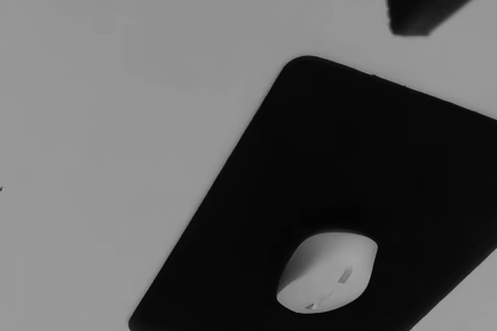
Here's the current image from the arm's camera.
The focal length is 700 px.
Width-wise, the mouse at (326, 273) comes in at 62 mm.
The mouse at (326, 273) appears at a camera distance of 530 mm.
